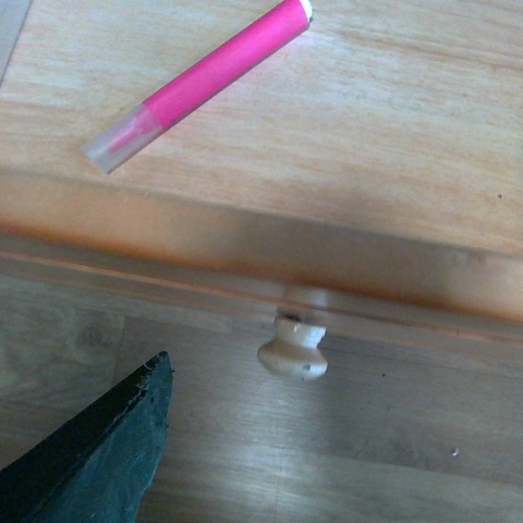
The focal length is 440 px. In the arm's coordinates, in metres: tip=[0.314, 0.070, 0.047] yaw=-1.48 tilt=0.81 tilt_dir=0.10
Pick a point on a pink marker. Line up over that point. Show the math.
Pink marker: at (199, 86)
Going straight down, the gripper lands at: (331, 374)
Error right in the image: about -0.061 m
Error up in the image: about 0.132 m
Image right, in the arm's axes = (cos(yaw), sin(yaw)) = (cos(-1.48), sin(-1.48)) = (0.091, -0.996)
Image up, in the arm's axes = (-sin(yaw), cos(yaw)) = (0.996, 0.091)
Move = error right * image right + error up * image up = -0.061 * (0.091, -0.996) + 0.132 * (0.996, 0.091) = (0.126, 0.073) m
Target = tip + move = (0.314, 0.070) + (0.126, 0.073) = (0.440, 0.143) m
Length of the move = sqrt(0.126^2 + 0.073^2) = 0.146 m
Lined up before the move (within 0.02 m)? 0.146 >= 0.02, so no
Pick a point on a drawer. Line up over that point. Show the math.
Drawer: at (394, 267)
Going straight down, the gripper lands at: (331, 374)
Error right in the image: about 0.010 m
Error up in the image: about 0.018 m
Image right, in the arm's axes = (cos(yaw), sin(yaw)) = (cos(-1.48), sin(-1.48)) = (0.091, -0.996)
Image up, in the arm's axes = (-sin(yaw), cos(yaw)) = (0.996, 0.091)
Move = error right * image right + error up * image up = 0.010 * (0.091, -0.996) + 0.018 * (0.996, 0.091) = (0.019, -0.008) m
Target = tip + move = (0.314, 0.070) + (0.019, -0.008) = (0.333, 0.062) m
Length of the move = sqrt(0.019^2 + (-0.008)^2) = 0.021 m
Lined up before the move (within 0.02 m)? 0.021 >= 0.02, so no
